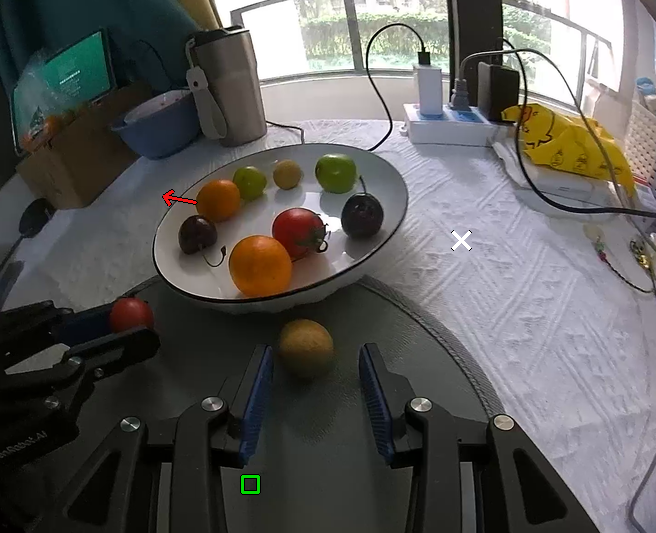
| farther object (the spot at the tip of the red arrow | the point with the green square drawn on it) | spot at the tip of the red arrow |
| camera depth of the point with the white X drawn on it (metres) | 0.18 |
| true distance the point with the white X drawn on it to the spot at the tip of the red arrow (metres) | 0.30 |
